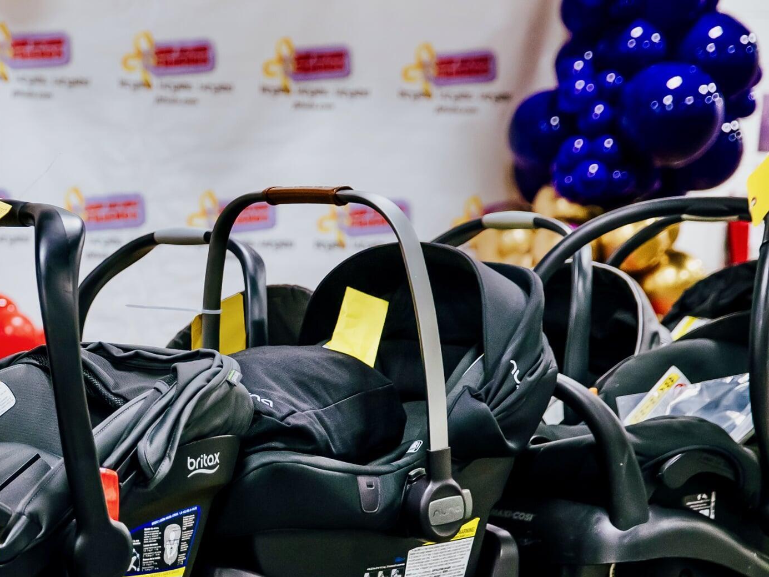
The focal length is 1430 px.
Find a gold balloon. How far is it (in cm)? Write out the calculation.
Pixel: (641, 252)
Edges: (599, 246), (669, 247)
Size in the image = sqrt((669 - 599)**2 + (247 - 246)**2) = 70 px
Real size ~ 16.8 cm
Distance from the camera = focal length * real size / size in the image = 1430 * 16.8 / 70 = 343.2 cm
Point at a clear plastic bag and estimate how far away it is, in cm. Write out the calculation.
Pixel: (705, 404)
Edges: (618, 401), (749, 406)
Size in the image = sqrt((749 - 618)**2 + (406 - 401)**2) = 131 px
Real size ~ 20.3 cm
Distance from the camera = focal length * real size / size in the image = 1430 * 20.3 / 131 = 221.6 cm
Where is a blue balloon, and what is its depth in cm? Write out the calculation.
Pixel: (671, 113)
Edges: (663, 63), (679, 166)
Size in the image = sqrt((679 - 663)**2 + (166 - 63)**2) = 104 px
Real size ~ 23.8 cm
Distance from the camera = focal length * real size / size in the image = 1430 * 23.8 / 104 = 327.2 cm
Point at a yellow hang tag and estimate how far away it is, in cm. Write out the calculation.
Pixel: (360, 326)
Edges: (353, 355), (365, 293)
Size in the image = sqrt((365 - 353)**2 + (355 - 293)**2) = 63 px
Real size ~ 9.1 cm
Distance from the camera = focal length * real size / size in the image = 1430 * 9.1 / 63 = 206.6 cm
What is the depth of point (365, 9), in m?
3.78
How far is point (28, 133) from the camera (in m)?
3.52
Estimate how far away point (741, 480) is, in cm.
204.1
